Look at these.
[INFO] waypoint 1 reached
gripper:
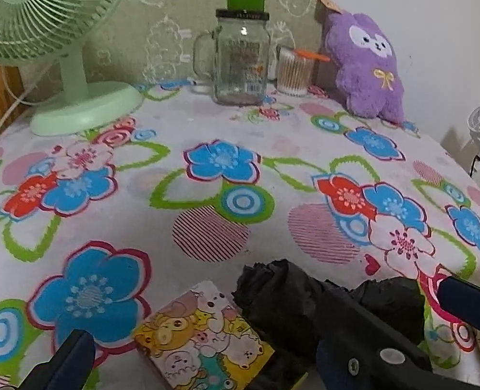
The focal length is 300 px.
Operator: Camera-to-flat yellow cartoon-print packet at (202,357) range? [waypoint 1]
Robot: Approximately 114 millimeters.
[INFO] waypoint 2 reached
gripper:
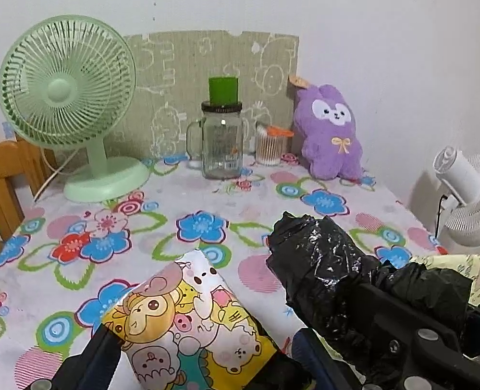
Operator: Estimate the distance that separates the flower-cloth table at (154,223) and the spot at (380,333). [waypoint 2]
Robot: Close to 376 millimeters.
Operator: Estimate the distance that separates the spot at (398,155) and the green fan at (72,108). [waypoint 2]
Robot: Straight line: 795 millimeters.
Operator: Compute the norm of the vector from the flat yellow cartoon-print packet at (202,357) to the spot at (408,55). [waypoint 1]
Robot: roughly 707 millimeters
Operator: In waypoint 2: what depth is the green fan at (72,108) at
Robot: I'd estimate 359 millimeters.
